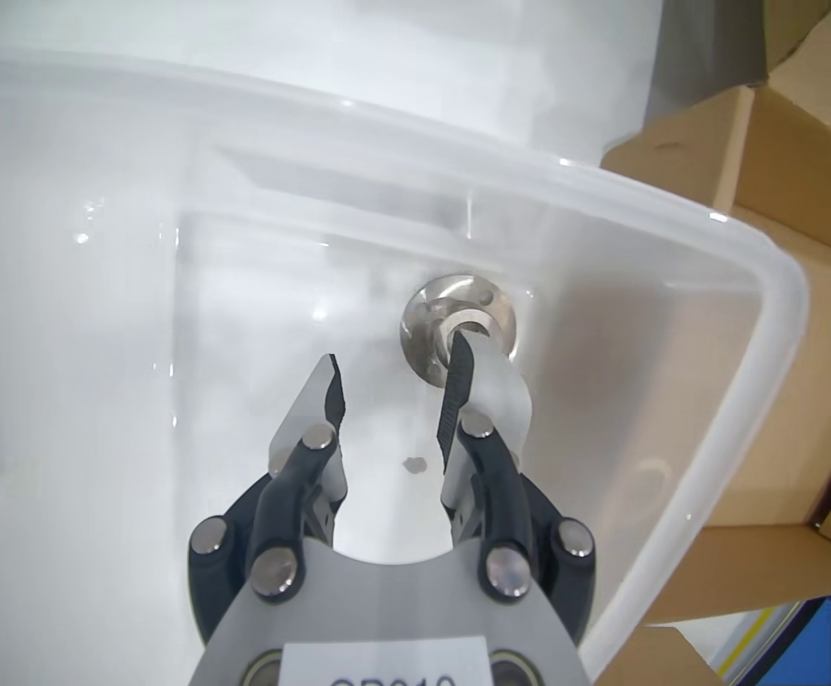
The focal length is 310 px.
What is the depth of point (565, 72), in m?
0.134
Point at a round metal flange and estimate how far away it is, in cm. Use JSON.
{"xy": [457, 301], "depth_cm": 15.1}
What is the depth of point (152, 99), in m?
0.128
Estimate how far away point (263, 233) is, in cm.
14.7
